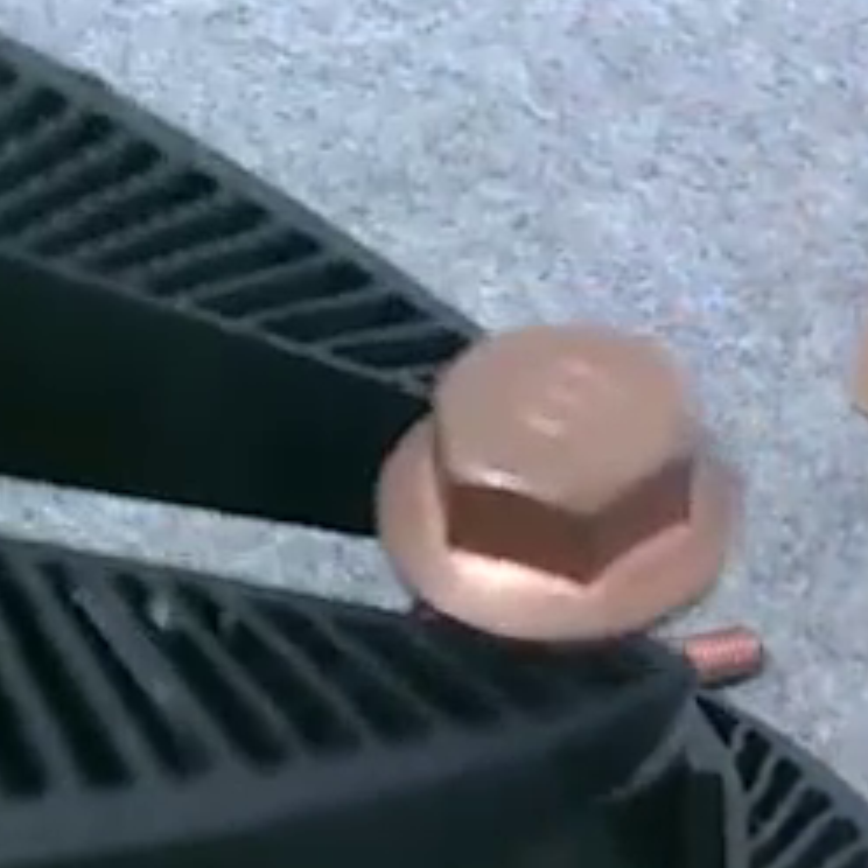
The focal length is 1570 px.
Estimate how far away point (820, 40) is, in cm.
43.0
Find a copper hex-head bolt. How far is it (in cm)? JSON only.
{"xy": [561, 498], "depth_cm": 8.4}
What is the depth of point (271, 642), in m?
0.09
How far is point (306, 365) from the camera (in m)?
0.10
